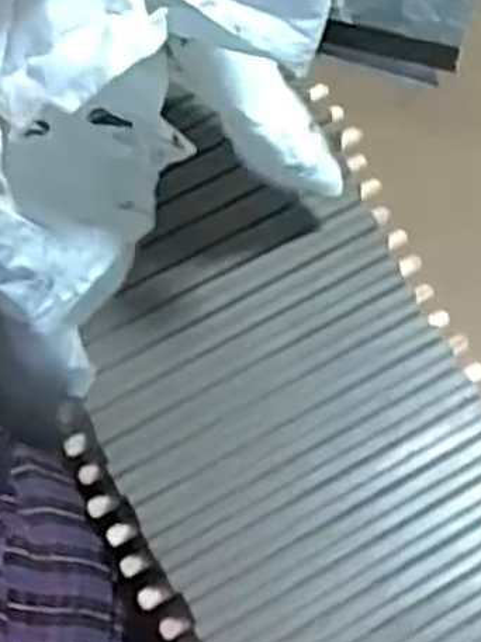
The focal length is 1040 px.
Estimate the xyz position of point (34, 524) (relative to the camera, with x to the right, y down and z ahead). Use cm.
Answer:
(-8.6, 8.5, 44.3)

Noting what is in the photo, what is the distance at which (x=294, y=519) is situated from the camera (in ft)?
1.452

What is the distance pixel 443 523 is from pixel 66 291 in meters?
0.183

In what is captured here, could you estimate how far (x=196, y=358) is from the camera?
477 millimetres

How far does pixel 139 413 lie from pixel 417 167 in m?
0.267

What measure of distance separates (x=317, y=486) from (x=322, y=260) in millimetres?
106

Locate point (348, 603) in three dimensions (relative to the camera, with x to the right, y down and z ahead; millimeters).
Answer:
(44, 116, 427)

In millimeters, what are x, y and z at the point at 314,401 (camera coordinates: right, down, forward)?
(33, 36, 463)

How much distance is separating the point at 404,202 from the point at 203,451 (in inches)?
9.87

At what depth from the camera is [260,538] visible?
1.441 ft

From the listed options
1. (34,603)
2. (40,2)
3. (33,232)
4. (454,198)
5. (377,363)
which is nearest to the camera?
(40,2)

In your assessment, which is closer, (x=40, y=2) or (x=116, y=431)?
(x=40, y=2)

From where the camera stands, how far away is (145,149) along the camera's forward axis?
1.658ft

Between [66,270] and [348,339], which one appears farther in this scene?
[348,339]

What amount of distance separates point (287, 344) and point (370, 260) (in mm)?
57

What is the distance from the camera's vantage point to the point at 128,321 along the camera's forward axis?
48.6cm

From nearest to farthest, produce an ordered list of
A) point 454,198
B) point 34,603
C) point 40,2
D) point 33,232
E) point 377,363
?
1. point 40,2
2. point 33,232
3. point 34,603
4. point 377,363
5. point 454,198

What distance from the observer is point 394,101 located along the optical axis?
0.644 meters

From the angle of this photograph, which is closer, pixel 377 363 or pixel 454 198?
pixel 377 363

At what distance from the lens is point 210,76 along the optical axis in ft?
1.264

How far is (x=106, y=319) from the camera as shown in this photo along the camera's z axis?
19.13 inches

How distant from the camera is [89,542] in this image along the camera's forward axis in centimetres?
47.0

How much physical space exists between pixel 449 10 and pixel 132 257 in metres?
0.305
